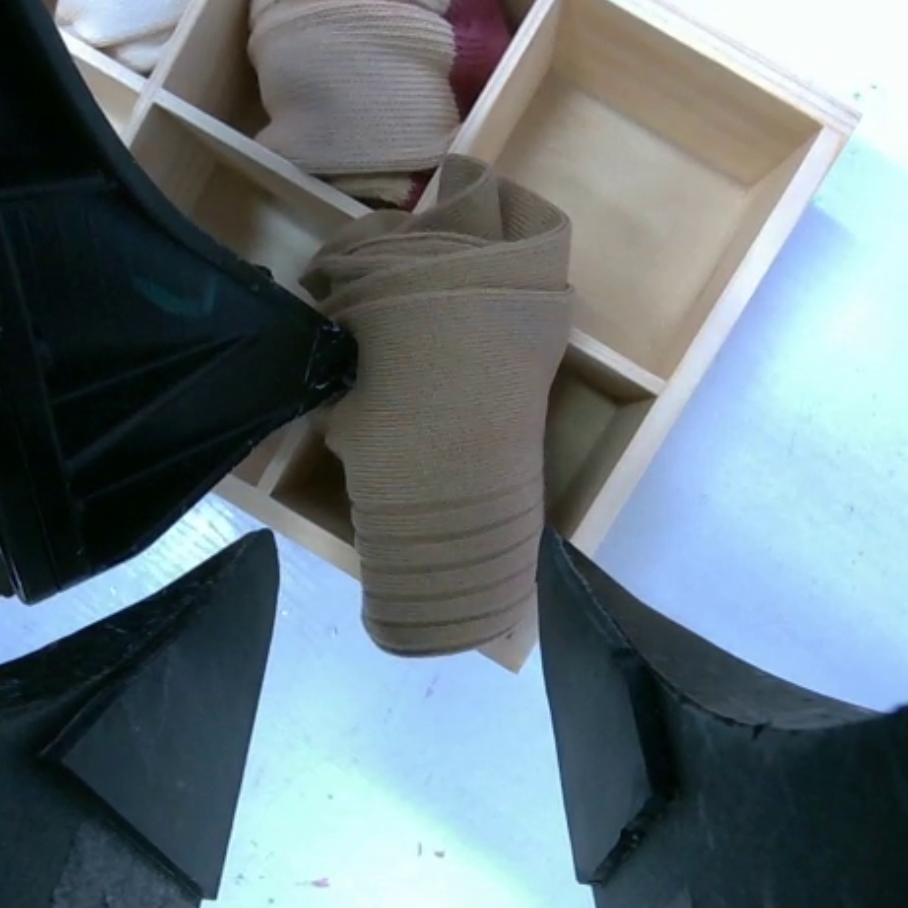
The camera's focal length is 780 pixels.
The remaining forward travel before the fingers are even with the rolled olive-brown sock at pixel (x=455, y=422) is 3.0 cm.
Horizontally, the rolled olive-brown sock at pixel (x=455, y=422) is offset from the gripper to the right.
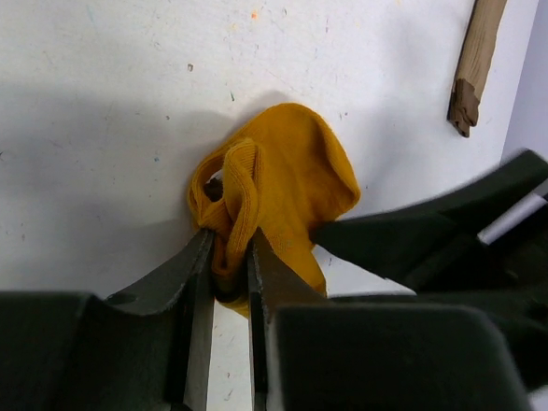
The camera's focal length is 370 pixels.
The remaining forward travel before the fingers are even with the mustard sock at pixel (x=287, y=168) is 3.9 cm.
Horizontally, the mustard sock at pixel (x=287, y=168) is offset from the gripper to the right.
